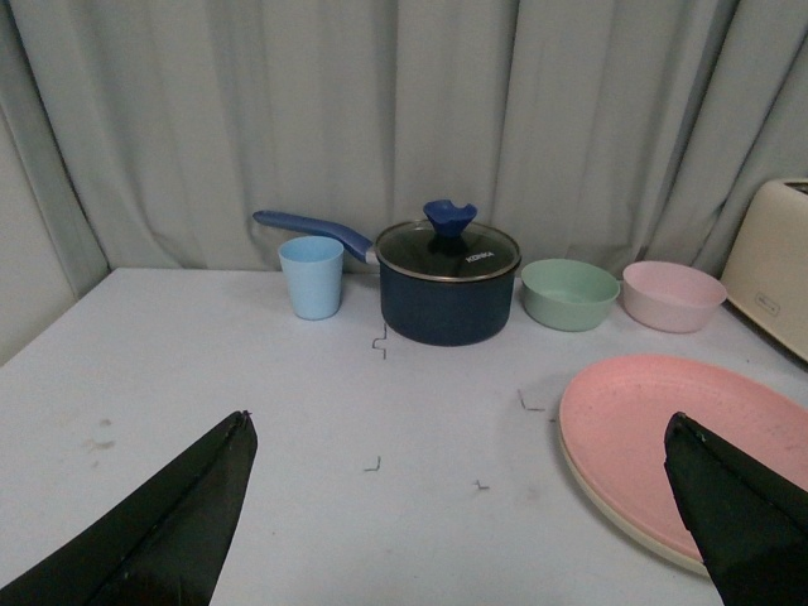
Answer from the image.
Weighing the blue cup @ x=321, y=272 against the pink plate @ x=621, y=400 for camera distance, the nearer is the pink plate.
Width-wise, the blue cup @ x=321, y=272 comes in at 6.3 cm.
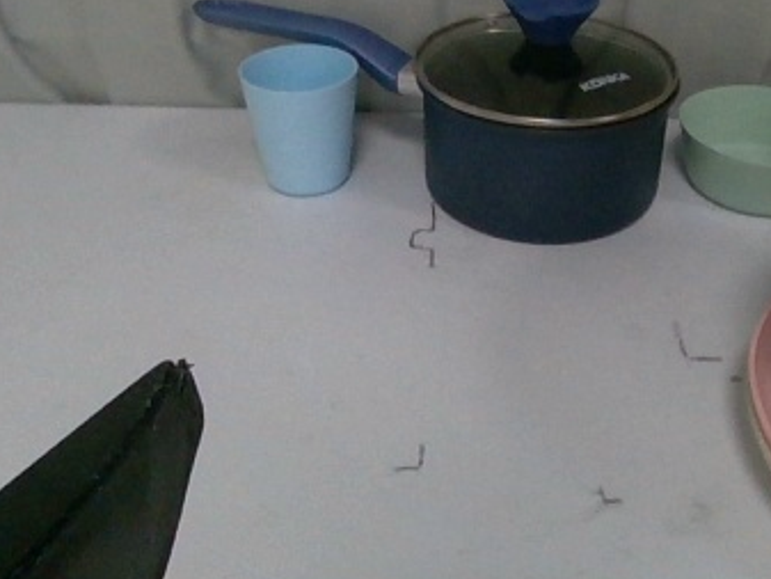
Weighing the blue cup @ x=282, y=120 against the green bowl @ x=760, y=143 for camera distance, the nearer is the blue cup.
